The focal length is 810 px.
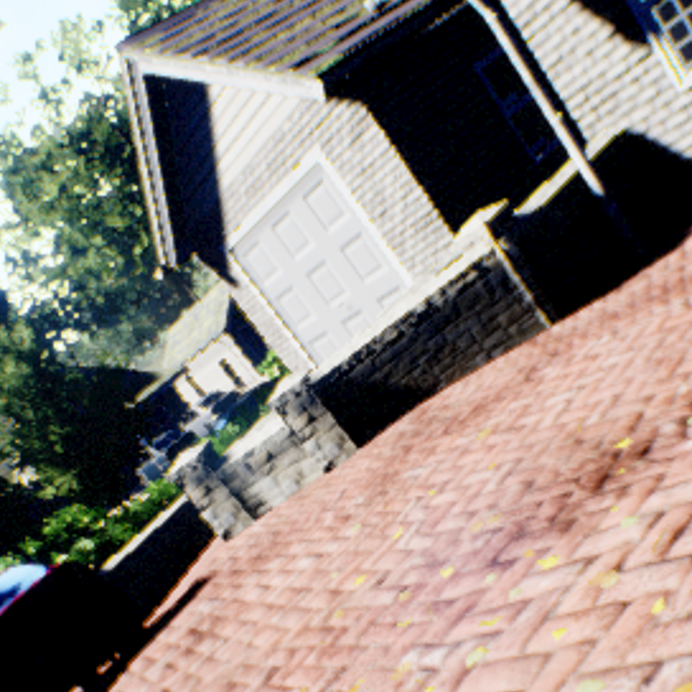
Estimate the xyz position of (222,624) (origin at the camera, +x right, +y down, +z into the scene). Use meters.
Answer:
(-0.91, 2.06, 5.72)

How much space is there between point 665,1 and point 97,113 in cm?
2866

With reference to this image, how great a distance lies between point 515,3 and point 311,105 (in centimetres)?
327

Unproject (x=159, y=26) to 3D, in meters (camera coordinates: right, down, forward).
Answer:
(-2.68, -4.39, 12.65)

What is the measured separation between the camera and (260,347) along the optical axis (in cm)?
4906

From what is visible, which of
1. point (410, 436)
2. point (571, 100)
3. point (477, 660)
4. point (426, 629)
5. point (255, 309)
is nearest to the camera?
point (477, 660)

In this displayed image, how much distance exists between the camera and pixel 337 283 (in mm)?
13093

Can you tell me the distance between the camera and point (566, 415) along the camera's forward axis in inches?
200

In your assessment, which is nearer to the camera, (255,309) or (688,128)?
(688,128)

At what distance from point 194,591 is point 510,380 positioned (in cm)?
339

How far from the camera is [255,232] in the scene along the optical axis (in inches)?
540

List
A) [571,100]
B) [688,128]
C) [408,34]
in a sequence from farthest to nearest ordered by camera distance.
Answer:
[408,34] > [571,100] > [688,128]

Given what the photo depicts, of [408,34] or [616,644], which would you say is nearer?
[616,644]

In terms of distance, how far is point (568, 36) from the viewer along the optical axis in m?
8.70

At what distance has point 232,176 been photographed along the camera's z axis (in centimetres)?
1321

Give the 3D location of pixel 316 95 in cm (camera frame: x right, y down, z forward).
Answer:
(-35, -277, 1011)

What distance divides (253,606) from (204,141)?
9113mm

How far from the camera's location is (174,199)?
14261mm

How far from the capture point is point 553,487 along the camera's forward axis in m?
4.20

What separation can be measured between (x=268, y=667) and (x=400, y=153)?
25.5ft

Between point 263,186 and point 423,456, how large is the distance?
7.74 m

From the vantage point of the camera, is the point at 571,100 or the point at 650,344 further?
the point at 571,100

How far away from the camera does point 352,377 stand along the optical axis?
759cm
